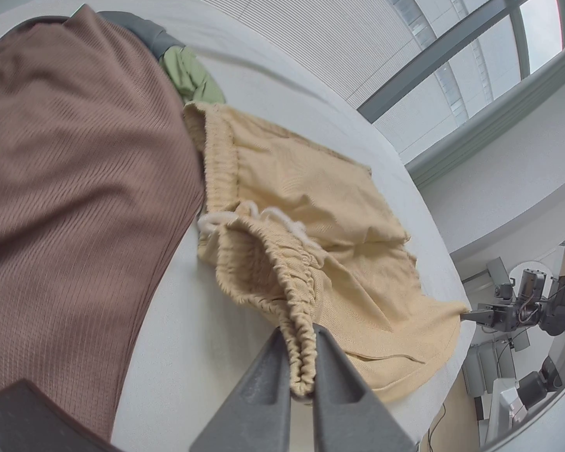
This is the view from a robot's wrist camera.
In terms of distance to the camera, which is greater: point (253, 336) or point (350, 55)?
point (350, 55)
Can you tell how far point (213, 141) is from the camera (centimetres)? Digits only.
16.4
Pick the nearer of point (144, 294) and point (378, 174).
point (144, 294)
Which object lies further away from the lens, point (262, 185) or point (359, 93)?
point (359, 93)
